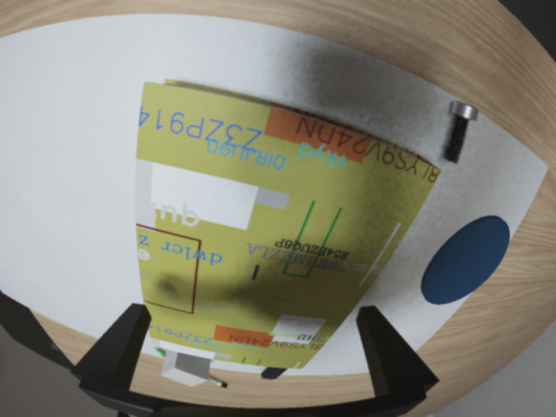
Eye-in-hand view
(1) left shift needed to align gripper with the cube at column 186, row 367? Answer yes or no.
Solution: Yes
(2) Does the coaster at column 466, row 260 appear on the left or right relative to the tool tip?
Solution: Right
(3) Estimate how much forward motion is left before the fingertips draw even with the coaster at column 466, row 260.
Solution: 1.9 in
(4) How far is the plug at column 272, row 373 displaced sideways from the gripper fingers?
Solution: 0.3 in right
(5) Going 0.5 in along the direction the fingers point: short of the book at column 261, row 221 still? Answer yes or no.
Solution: Yes
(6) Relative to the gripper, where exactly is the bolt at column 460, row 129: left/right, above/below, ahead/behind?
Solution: 4.3 in right; 3.2 in up; 1.5 in forward
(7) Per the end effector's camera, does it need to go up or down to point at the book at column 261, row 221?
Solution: Up
